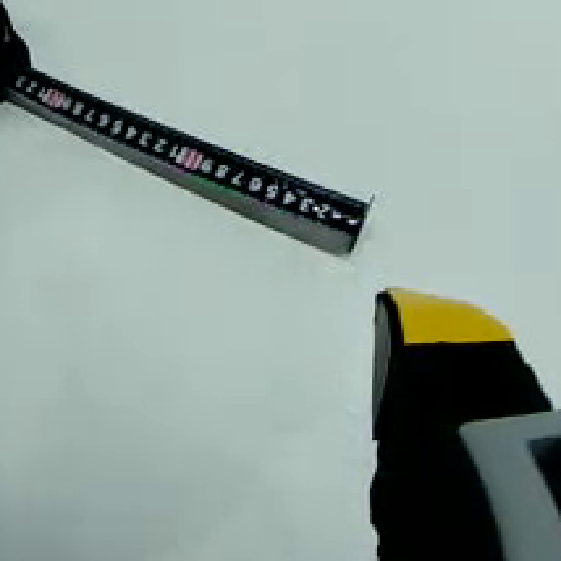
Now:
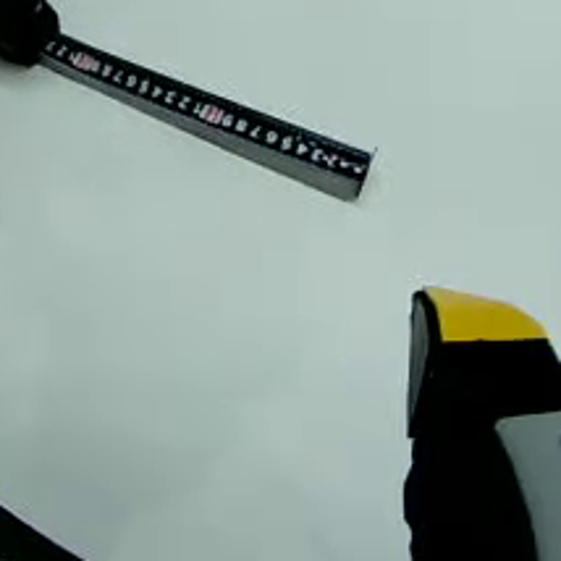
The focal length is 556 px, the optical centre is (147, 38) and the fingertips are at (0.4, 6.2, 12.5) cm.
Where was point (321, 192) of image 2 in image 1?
[309, 246]
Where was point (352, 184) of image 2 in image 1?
[344, 237]
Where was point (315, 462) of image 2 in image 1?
[298, 534]
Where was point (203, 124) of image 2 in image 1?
[179, 169]
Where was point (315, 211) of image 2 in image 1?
[304, 265]
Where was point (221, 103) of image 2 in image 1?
[200, 146]
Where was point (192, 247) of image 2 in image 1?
[164, 305]
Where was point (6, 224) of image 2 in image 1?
out of view
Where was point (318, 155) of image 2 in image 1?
[307, 206]
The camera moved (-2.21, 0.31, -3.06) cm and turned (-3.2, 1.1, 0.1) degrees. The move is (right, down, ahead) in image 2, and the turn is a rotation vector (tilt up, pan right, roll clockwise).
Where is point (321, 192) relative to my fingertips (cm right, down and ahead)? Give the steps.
In image 1: (309, 246)
Lens distortion: significant, but it mostly cancels in the depth
With the camera's turn undone = (309, 246) rotated by (3.2, -1.1, -0.1) degrees = (295, 210)
Disparity in x = 295 - 321 = -26 px
Pixels from centre = 295 - 147 = 148 px
Depth = (focal length · move right - pixels from centre · move ahead) / disparity = (556 · (-2.21) - 148 · (-3.06)) / (-26) = (-1228.76 - (-452.88)) / (-26) = -775.88 / (-26) = 29.8 cm
Right of the camera ≈ 10.0 cm
Down from the camera ≈ 8.8 cm
Offset = (right, down, depth) - fingertips = (10.0, 8.8, 29.8) - (0.4, 6.2, 12.5) = (9.6, 2.6, 17.3) cm
Between the fingers? no
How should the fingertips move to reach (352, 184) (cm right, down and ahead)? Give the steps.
In image 1: (344, 237)
Lens distortion: significant, but it mostly cancels in the depth
With the camera's turn undone = (344, 237) rotated by (3.2, -1.1, -0.1) degrees = (329, 201)
Disparity in x = 329 - 352 = -23 px
Pixels from centre = 329 - 147 = 182 px
Depth = (focal length · move right - pixels from centre · move ahead) / disparity = (556 · (-2.21) - 182 · (-3.06)) / (-23) = (-1228.76 - (-556.92)) / (-23) = -671.84 / (-23) = 29.2 cm
Right of the camera ≈ 11.7 cm
Down from the camera ≈ 8.3 cm
Offset = (right, down, depth) - fingertips = (11.7, 8.3, 29.2) - (0.4, 6.2, 12.5) = (11.3, 2.1, 16.7) cm
Between the fingers? no
